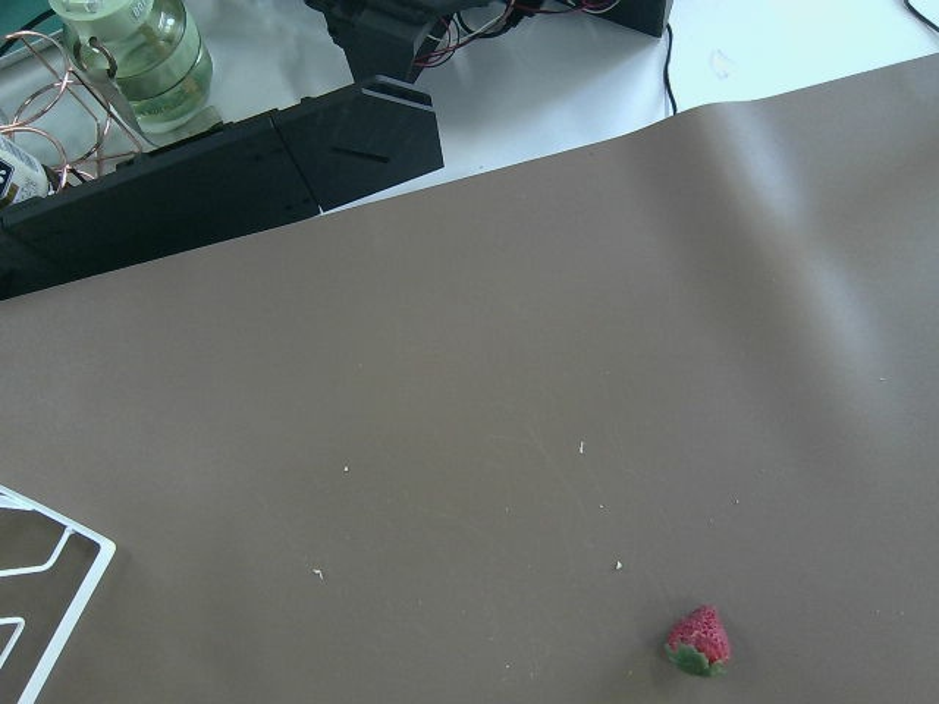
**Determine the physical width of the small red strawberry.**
32 millimeters

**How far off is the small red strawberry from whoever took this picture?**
358 millimeters

